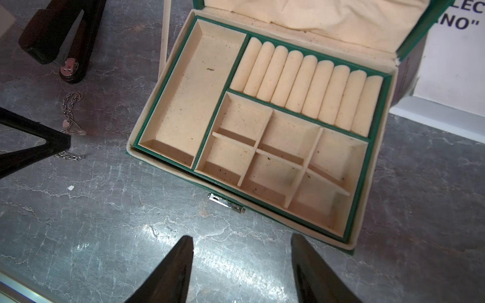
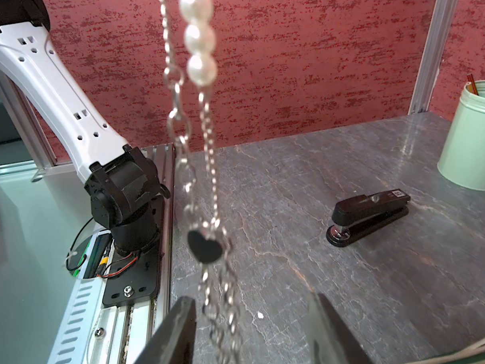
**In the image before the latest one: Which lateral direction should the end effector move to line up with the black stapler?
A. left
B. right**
A. left

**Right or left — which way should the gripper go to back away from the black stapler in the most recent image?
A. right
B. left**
B. left

